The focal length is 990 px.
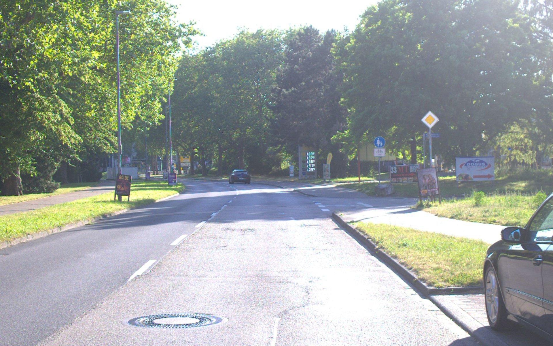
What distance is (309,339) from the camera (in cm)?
894

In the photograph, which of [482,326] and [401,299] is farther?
[401,299]

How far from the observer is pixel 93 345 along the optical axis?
28.3 ft

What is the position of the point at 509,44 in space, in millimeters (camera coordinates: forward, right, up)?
(53031, 12603, 6684)

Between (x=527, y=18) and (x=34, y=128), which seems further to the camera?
(x=527, y=18)

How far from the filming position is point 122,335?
9168 millimetres

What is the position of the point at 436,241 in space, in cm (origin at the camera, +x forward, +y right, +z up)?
(1823, 299, -131)

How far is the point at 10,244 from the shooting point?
69.2 feet

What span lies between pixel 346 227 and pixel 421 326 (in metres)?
16.2

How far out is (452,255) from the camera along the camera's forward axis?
15.7 meters

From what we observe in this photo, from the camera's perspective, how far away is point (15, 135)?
48.8 meters

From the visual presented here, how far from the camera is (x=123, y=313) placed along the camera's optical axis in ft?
34.2

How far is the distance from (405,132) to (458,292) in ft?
154

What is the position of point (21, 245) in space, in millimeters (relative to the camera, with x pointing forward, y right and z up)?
(21629, -5559, -1657)

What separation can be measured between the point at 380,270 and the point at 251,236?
7.68 m

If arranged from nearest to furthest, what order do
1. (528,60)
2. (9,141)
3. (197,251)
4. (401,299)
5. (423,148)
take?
(401,299)
(197,251)
(9,141)
(528,60)
(423,148)

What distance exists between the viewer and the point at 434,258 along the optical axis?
1510 cm

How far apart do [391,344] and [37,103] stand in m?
37.8

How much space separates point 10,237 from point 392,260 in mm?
9254

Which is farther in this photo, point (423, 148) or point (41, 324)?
point (423, 148)

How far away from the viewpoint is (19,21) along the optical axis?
30.8m

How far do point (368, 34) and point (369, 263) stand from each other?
42049 mm

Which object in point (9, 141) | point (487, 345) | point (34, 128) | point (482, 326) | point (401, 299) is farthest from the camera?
point (9, 141)
